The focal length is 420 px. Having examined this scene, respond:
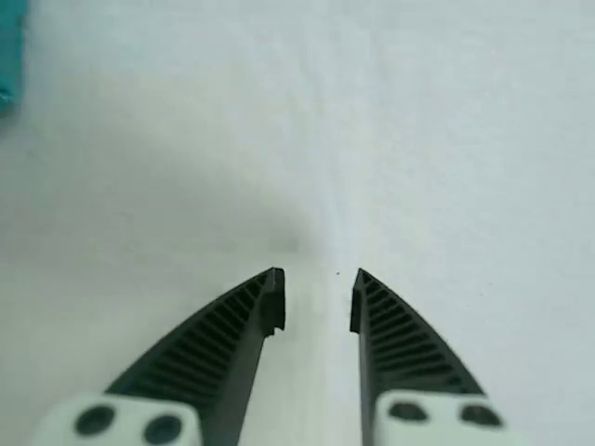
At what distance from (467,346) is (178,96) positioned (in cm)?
13.3

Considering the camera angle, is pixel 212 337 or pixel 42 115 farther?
pixel 42 115

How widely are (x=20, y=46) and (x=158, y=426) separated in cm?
11.9

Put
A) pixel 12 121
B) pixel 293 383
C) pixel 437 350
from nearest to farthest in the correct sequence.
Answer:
pixel 437 350
pixel 12 121
pixel 293 383

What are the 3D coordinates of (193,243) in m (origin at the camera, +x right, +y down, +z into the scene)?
(-0.038, 0.007, 0.140)

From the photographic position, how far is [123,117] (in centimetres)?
13.1

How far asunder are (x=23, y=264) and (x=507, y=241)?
16.4 centimetres

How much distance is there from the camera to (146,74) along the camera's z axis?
0.130 meters

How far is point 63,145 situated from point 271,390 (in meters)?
0.107

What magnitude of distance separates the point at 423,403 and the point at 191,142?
101 mm

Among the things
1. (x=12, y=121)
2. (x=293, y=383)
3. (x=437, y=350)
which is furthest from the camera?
(x=293, y=383)

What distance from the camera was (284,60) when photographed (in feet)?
0.439

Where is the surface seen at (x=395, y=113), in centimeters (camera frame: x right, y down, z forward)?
(3.0, -3.7, 14.0)

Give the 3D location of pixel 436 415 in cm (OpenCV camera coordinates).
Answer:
(2.3, 3.4, 7.4)

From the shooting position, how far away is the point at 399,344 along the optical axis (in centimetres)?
9.6

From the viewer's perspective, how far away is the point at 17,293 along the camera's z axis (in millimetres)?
137

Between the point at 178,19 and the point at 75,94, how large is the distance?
3.9cm

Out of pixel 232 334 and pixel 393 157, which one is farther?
pixel 393 157

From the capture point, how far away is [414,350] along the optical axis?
0.309 feet

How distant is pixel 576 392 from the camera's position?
0.163m

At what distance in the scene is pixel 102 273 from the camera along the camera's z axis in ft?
0.454

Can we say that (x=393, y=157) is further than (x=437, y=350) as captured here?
Yes

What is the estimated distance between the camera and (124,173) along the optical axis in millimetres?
134
